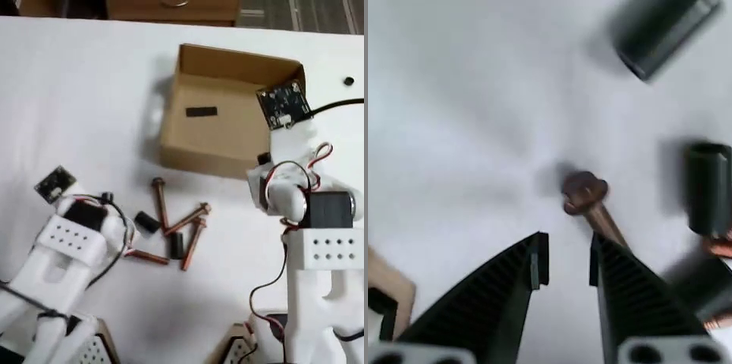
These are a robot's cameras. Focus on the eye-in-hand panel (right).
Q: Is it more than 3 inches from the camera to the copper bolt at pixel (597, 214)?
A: Yes
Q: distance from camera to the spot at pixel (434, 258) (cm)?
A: 16.9 centimeters
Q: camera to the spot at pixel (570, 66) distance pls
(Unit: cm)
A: 14.1 centimeters
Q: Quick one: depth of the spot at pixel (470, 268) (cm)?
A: 17.3 centimeters
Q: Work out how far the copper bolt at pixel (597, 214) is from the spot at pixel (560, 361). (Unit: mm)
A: 99 millimeters
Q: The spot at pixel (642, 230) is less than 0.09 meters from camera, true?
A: No
